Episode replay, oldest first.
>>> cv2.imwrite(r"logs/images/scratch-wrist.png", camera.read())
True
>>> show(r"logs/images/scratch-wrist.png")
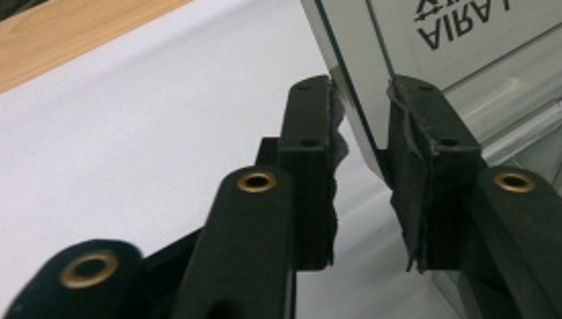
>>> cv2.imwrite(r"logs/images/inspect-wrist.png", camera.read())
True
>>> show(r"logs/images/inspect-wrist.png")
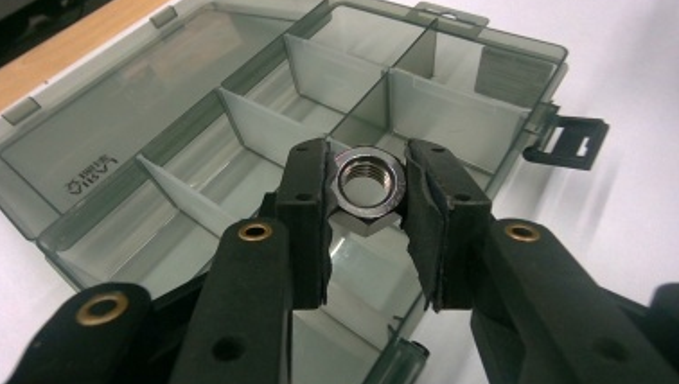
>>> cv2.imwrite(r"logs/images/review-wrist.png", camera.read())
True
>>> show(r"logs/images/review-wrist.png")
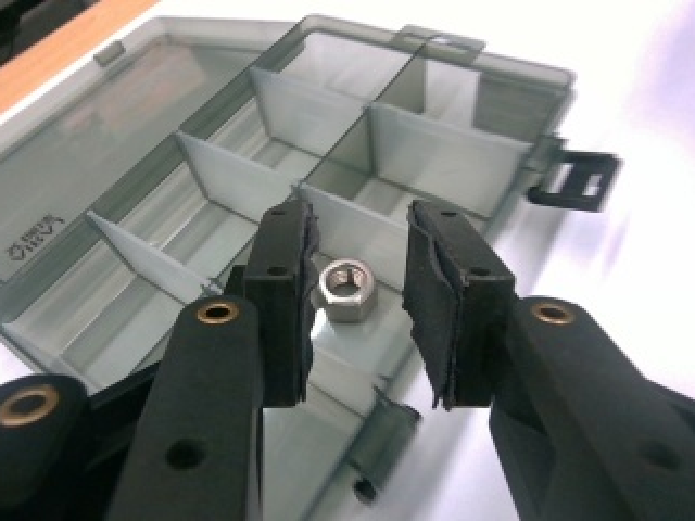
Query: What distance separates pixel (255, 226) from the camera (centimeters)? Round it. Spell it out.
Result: Twenty-one centimetres.
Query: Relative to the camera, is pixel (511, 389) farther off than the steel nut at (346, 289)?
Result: No.
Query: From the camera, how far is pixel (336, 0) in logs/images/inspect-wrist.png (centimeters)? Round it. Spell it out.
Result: Twenty-two centimetres.
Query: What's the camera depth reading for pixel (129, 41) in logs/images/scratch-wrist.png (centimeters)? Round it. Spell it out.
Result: Twenty-two centimetres.
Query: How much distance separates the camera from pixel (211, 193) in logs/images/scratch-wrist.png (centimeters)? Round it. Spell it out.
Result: Sixteen centimetres.
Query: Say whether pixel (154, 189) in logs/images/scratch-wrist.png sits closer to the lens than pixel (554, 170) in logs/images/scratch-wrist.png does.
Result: No.
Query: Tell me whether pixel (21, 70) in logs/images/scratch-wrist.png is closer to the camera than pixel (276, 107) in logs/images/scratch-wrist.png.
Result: No.
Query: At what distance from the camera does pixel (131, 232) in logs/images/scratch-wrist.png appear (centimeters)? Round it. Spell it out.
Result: Sixteen centimetres.
